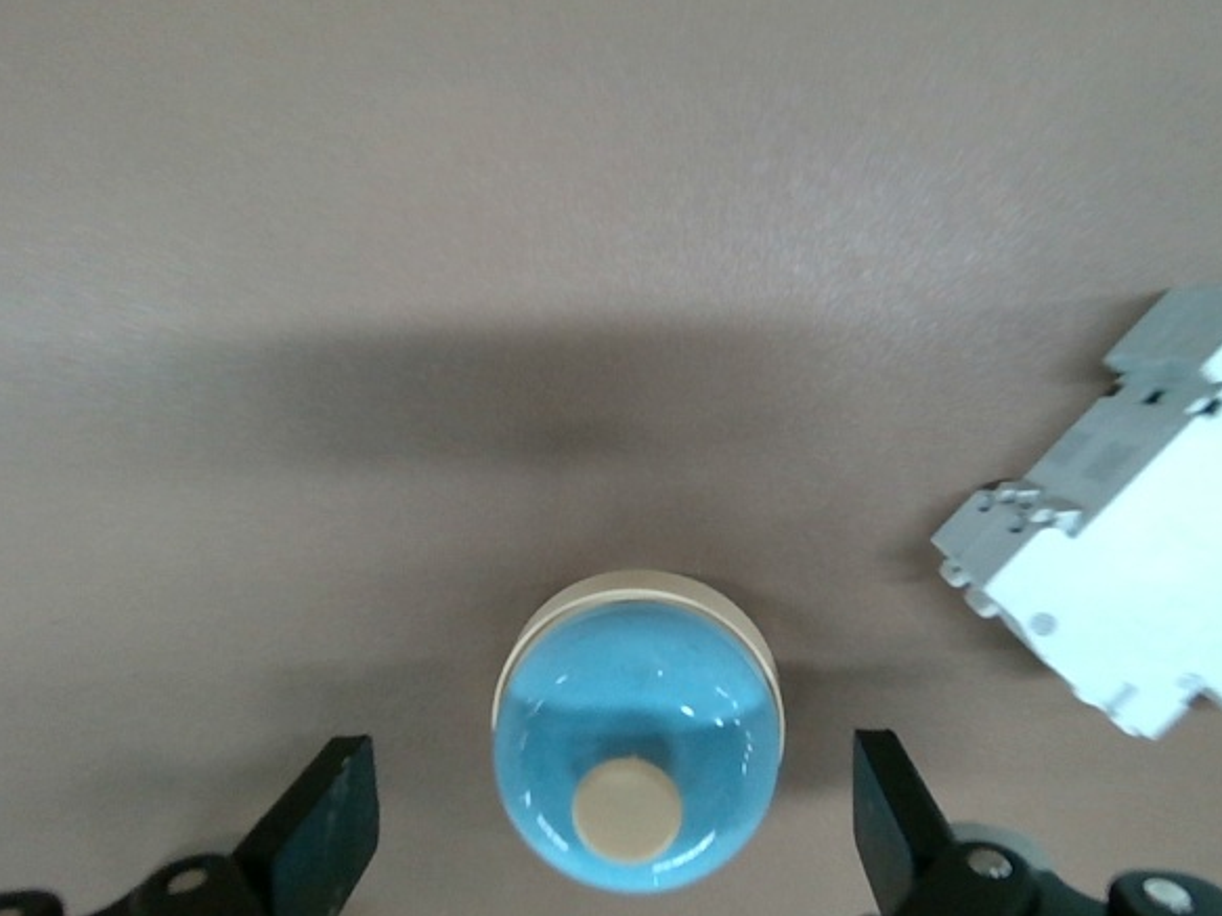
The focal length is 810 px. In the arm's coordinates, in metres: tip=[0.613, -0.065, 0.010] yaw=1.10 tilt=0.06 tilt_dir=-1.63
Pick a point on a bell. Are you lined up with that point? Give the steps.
Bell: pixel (640, 759)
Going straight down, the gripper lands at: (613, 747)
Error right in the picture ≈ 0.007 m
Error up in the picture ≈ 0.006 m
Picture right, in the arm's axes = (cos(yaw), sin(yaw)) = (cos(1.10), sin(1.10)) = (0.454, 0.891)
Picture up, in the arm's axes = (-sin(yaw), cos(yaw)) = (-0.891, 0.454)
Move = error right · picture right + error up · picture up = 0.007 · (0.454, 0.891) + 0.006 · (-0.891, 0.454) = (-0.002, 0.009) m
Goal = tip + move = (0.613, -0.065) + (-0.002, 0.009) = (0.611, -0.056) m
Distance to move = √((-0.002)² + 0.009²) = 0.009 m
Lined up (within 0.02 m)? 0.009 < 0.02, so yes
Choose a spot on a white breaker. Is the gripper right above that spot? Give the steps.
White breaker: pixel (1155, 575)
Going straight down, the gripper lands at: (613, 747)
Error right in the picture ≈ 0.098 m
Error up in the picture ≈ 0.040 m
Picture right, in the arm's axes = (cos(yaw), sin(yaw)) = (cos(1.10), sin(1.10)) = (0.454, 0.891)
Picture up, in the arm's axes = (-sin(yaw), cos(yaw)) = (-0.891, 0.454)
Move = error right · picture right + error up · picture up = 0.098 · (0.454, 0.891) + 0.040 · (-0.891, 0.454) = (0.009, 0.105) m
Goal = tip + move = (0.613, -0.065) + (0.009, 0.105) = (0.622, 0.040) m
Distance to move = √(0.009² + 0.105²) = 0.105 m
Lined up (within 0.02 m)? 0.105 ≥ 0.02, so no
